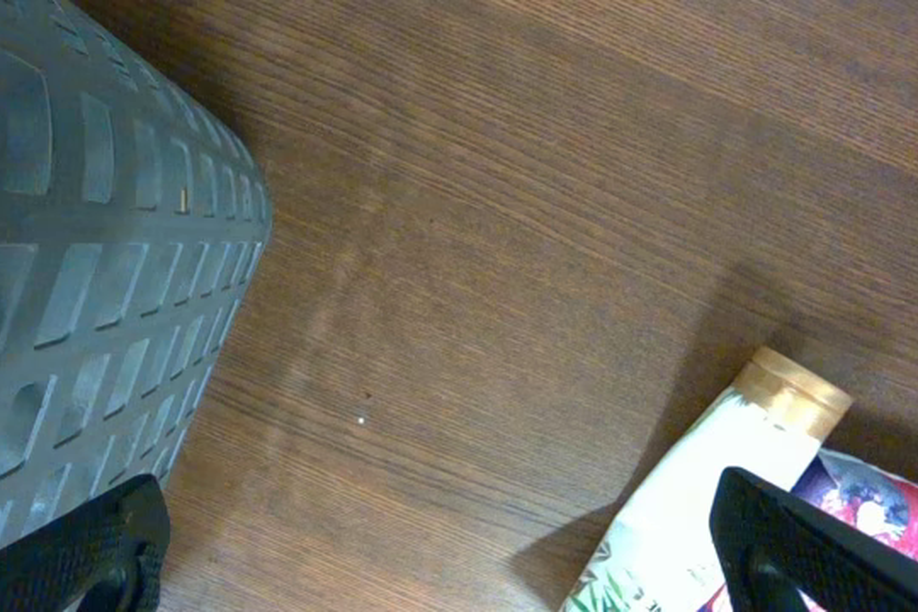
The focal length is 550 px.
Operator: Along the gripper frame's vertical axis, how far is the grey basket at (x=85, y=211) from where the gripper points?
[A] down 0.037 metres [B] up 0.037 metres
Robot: [B] up 0.037 metres
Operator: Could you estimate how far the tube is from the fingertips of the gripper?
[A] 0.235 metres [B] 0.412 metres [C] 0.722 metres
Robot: [A] 0.235 metres
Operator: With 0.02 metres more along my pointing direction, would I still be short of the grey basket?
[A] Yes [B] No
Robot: [A] Yes
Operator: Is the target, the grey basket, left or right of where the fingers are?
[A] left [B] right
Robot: [A] left
